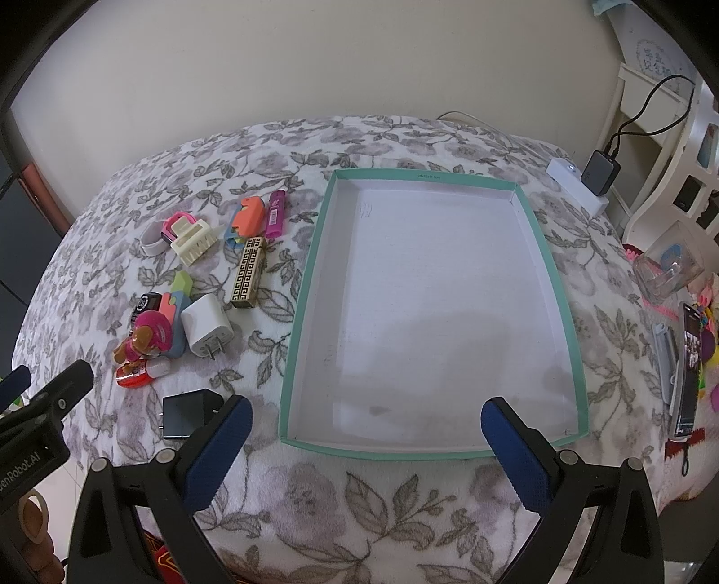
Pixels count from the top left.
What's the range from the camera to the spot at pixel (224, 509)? around 16.2 cm
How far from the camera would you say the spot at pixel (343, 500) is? around 16.8 cm
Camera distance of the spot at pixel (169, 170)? around 42.7 cm
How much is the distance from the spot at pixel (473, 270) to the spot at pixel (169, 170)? around 62.1 cm
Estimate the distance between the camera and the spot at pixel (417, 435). around 18.7 cm
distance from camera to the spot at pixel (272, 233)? around 28.4 cm
